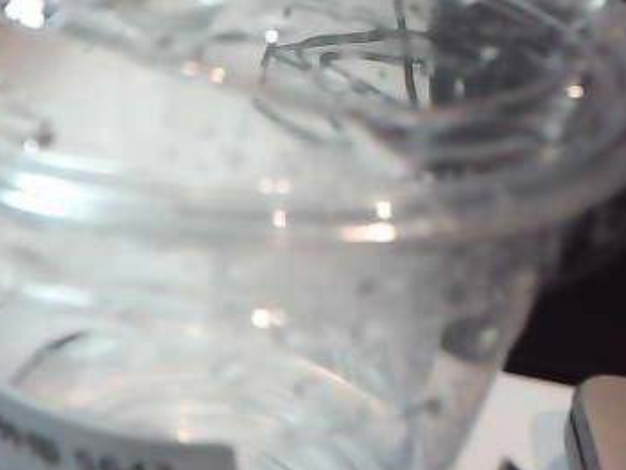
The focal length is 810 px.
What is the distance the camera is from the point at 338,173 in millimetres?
298

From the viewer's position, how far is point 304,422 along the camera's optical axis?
0.201 meters

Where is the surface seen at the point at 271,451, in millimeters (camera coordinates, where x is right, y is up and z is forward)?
(-10, -50, 193)

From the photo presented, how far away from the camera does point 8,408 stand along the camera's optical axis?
7.9 cm

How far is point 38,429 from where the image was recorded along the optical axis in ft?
0.258

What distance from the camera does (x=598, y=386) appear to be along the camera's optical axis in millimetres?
192

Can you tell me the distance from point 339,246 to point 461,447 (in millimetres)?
78

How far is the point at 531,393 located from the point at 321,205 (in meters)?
0.095

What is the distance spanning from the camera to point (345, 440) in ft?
0.651

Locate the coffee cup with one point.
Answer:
(219, 243)

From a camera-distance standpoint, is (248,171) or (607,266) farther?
(248,171)

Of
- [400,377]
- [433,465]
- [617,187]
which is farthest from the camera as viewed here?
[617,187]

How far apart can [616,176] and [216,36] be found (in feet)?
0.633

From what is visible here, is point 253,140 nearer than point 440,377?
No

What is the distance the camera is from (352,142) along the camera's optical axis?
317 millimetres

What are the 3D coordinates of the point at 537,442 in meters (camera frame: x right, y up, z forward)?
(0.053, -0.049, 0.206)

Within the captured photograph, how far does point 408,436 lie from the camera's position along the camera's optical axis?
20.2 centimetres

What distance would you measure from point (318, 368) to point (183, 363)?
0.035 meters
